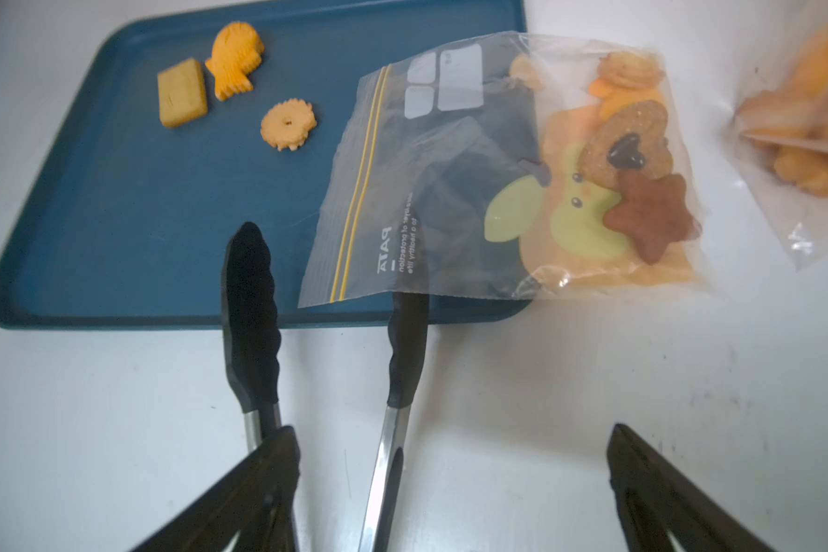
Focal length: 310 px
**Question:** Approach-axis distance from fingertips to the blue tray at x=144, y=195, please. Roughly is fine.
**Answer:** 17 centimetres

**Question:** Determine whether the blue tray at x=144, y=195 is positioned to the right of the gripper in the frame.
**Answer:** no

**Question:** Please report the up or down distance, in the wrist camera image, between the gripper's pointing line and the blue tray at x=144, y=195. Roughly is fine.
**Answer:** up by 3 centimetres

